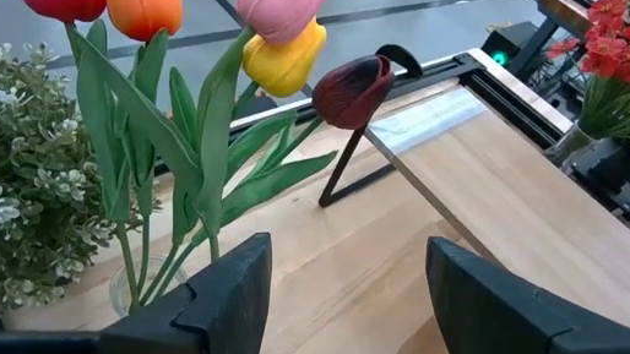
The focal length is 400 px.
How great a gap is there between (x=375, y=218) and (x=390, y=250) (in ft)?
0.158

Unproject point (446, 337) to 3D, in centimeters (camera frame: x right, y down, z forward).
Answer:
(3.1, 3.8, 9.2)

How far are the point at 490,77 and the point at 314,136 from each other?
49.8cm

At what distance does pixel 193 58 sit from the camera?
196.0 cm

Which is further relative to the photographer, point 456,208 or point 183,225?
point 456,208

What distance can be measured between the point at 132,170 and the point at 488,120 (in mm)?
420

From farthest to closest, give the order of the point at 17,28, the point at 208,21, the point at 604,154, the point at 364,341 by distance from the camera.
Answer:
the point at 208,21 > the point at 17,28 > the point at 604,154 > the point at 364,341

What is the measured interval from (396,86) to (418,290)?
388 millimetres

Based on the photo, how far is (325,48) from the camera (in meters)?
2.387

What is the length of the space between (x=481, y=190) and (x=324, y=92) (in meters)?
0.258

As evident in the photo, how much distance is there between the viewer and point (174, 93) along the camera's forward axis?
0.675ft

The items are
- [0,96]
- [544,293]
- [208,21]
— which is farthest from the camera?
[208,21]

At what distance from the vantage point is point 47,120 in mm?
230

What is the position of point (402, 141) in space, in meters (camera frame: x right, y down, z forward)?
(0.091, -0.037, 0.411)

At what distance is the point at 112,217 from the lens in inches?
9.02

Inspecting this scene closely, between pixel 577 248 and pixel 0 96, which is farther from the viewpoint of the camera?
pixel 577 248

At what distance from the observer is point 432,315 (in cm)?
46.1

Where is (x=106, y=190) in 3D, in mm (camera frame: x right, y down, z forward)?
(-117, 8, 222)

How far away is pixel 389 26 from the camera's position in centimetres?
283.5

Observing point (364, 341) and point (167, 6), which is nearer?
point (167, 6)

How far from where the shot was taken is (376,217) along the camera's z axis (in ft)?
1.746

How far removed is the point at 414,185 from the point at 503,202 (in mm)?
95

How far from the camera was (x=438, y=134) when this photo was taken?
0.439m
